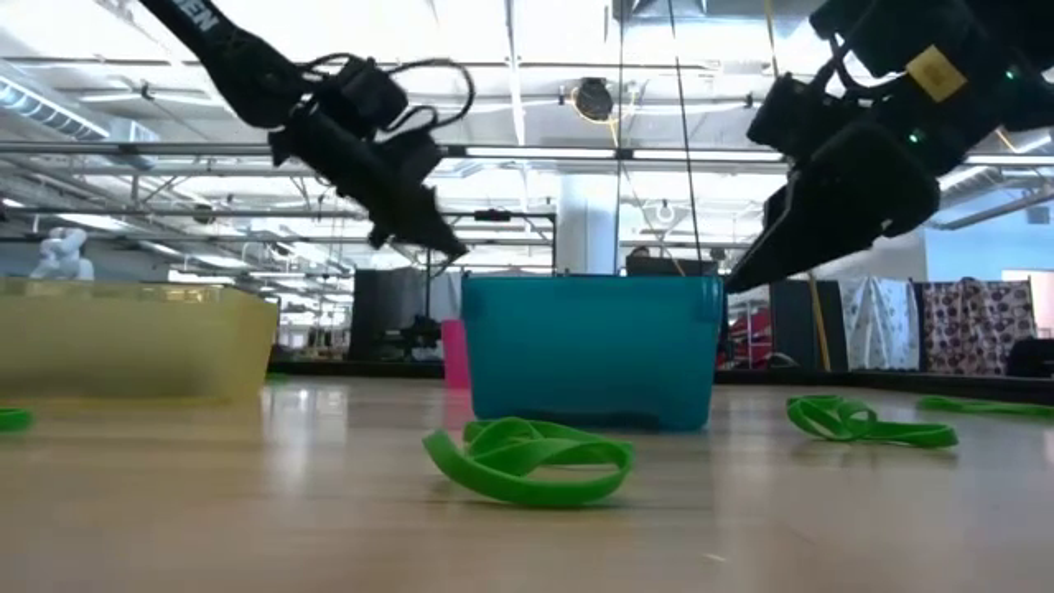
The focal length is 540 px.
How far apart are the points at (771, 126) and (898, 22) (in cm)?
8.4
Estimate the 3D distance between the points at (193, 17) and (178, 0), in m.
0.016
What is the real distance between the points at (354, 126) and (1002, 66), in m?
0.529
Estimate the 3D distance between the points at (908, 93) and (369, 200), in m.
0.456
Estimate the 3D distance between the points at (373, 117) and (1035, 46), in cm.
53.7
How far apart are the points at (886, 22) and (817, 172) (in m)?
0.091
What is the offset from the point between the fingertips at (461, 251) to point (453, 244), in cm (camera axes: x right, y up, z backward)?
-0.8, 0.6, 1.0
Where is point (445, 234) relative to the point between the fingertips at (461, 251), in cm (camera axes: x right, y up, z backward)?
-1.6, 1.7, 1.6
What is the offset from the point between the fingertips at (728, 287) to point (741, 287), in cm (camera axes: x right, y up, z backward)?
-0.3, 0.0, 2.9
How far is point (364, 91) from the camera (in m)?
0.565
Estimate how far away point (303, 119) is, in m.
0.533
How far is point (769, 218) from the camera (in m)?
0.393
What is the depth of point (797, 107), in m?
0.325
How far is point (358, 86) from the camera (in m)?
0.563
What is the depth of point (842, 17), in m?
0.330
